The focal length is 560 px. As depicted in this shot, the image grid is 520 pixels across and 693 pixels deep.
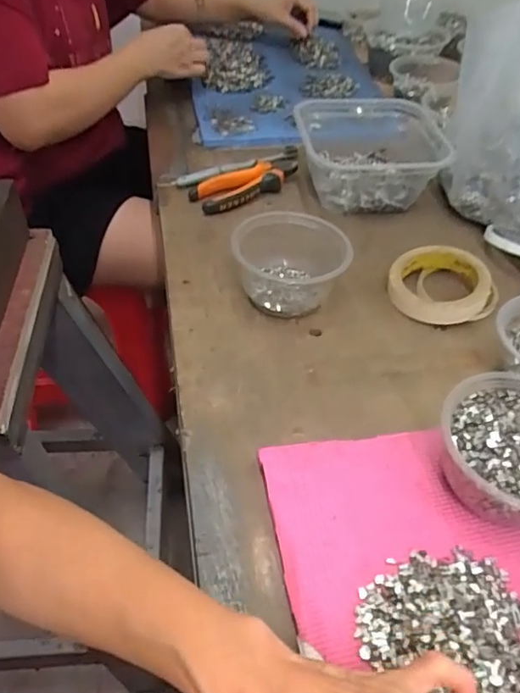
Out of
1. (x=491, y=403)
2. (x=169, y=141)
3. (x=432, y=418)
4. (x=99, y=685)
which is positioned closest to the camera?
(x=491, y=403)

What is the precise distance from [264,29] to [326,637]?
1006 millimetres

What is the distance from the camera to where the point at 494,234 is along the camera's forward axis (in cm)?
63.6

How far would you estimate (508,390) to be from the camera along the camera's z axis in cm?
43.0

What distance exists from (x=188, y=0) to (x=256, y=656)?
1.10 metres

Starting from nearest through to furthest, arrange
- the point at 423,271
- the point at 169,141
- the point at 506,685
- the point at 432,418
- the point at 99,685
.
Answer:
the point at 506,685 < the point at 432,418 < the point at 423,271 < the point at 169,141 < the point at 99,685

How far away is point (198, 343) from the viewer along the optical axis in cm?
53.3

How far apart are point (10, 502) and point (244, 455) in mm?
176

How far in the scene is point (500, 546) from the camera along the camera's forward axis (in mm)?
396

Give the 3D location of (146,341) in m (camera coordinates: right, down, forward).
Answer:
(-0.285, -0.011, 1.401)

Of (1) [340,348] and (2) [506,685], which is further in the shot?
(1) [340,348]

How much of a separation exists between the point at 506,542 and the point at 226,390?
0.25 meters

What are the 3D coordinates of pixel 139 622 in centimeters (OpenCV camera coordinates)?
(-6.4, 14.7, 29.4)

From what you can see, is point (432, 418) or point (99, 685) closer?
point (432, 418)

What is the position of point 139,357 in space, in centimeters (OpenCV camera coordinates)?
(-30.8, 3.0, 143.0)

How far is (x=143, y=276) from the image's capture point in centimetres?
93.7

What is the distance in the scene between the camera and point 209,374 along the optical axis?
50.9 centimetres

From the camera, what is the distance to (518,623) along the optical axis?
0.36 metres

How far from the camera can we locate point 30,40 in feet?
2.25

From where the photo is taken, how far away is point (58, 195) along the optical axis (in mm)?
844

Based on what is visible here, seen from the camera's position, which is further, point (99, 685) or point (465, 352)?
point (99, 685)

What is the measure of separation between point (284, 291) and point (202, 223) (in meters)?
0.17

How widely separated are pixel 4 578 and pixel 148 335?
43.07 inches
